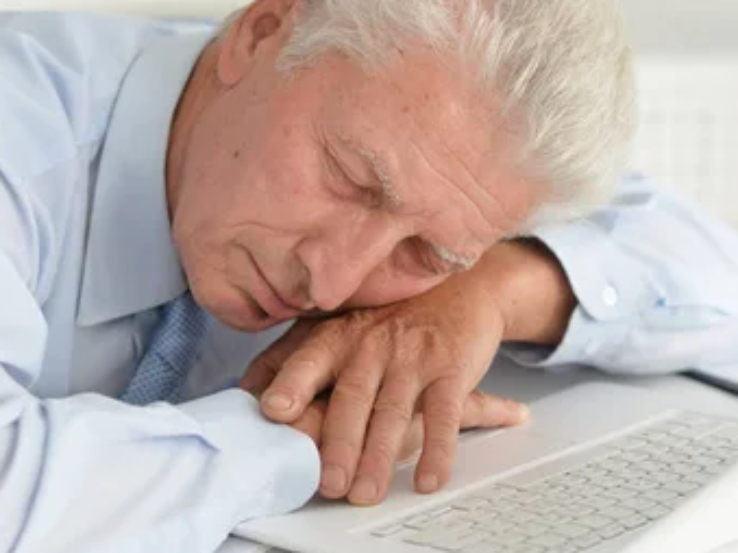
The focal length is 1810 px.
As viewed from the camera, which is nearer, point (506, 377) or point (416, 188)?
point (416, 188)

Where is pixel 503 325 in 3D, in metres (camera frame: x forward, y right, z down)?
(1.53, 0.11, 0.04)

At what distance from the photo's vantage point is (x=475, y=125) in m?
1.29

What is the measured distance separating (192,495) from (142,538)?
6 centimetres

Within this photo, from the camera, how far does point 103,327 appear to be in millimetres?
1465

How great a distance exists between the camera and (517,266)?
1.57 metres

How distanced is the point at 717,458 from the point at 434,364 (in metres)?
0.22

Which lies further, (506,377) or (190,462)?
(506,377)

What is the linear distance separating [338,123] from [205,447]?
26 cm

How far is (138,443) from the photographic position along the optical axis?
117 centimetres

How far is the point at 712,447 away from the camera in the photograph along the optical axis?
4.59 feet

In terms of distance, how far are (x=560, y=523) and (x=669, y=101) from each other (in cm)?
137

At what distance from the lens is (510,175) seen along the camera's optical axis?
4.36 ft

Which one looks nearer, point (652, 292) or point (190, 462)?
point (190, 462)

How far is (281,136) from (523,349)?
41 centimetres

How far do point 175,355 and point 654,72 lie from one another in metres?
1.16

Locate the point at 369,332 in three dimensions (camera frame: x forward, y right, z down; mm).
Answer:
(1415, 0, 43)

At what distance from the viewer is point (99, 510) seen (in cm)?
112

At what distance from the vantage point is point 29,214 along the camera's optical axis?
4.25 ft

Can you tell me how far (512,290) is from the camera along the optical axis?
155 cm

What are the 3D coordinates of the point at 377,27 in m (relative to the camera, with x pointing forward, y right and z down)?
(1.29, 0.01, -0.18)
